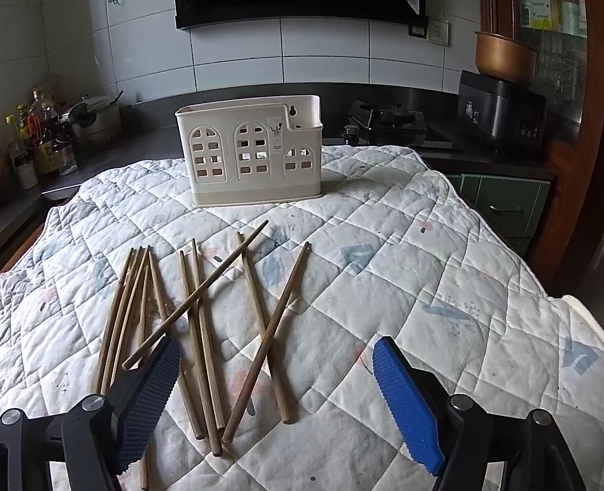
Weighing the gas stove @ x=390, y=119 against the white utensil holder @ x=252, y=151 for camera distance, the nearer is the white utensil holder.
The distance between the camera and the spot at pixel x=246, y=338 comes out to 25 centimetres.
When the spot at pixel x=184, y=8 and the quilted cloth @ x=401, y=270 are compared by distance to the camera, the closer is the quilted cloth @ x=401, y=270.
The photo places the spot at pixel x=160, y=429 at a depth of 17 centimetres.
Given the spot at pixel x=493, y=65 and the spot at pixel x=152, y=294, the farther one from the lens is the spot at pixel x=493, y=65.
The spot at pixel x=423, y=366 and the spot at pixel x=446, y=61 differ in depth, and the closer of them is the spot at pixel x=423, y=366.
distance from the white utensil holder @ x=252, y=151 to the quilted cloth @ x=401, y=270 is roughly 24 centimetres
